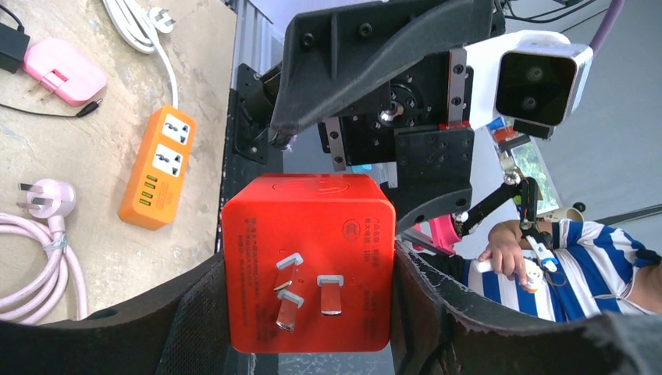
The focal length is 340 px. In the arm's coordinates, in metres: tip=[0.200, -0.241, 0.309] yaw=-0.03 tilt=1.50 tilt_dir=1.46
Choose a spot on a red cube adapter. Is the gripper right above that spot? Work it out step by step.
Red cube adapter: at (309, 224)
Spot straight below the gripper: (72, 337)
Gap right in the image ~ -0.028 m (measured parallel to the ground, though from here the point appears right of the landing spot)
Gap up in the image ~ -0.009 m (measured parallel to the ground, though from here the point appears above the landing spot)
Image right, in the arm's axes = (cos(yaw), sin(yaw)) = (cos(-0.03), sin(-0.03)) = (1.000, -0.030)
Image up, in the arm's axes = (-sin(yaw), cos(yaw)) = (0.030, 1.000)
Move = gap right * image right + gap up * image up = -0.028 * (1.000, -0.030) + (-0.009) * (0.030, 1.000) = (-0.028, -0.008) m
Goal = tip + move = (0.200, -0.241) + (-0.028, -0.008) = (0.172, -0.249) m
Distance to move = sqrt((-0.028)**2 + (-0.008)**2) = 0.029 m
Lined up (within 0.02 m)? 0.029 >= 0.02, so no
